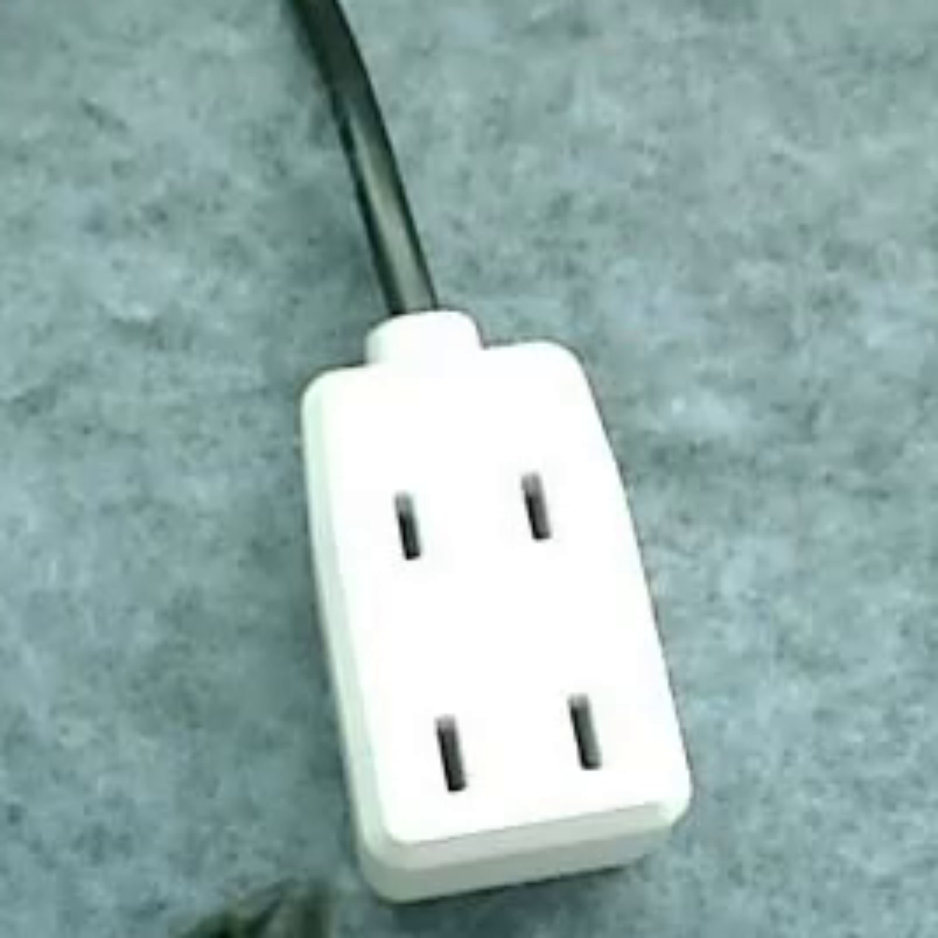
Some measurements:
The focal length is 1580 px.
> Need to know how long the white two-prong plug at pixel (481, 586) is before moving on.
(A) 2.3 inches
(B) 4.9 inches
(A)
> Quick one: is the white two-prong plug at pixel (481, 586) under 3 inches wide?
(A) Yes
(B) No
(A)
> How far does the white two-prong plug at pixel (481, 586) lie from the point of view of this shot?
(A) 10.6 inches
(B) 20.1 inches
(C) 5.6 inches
(C)
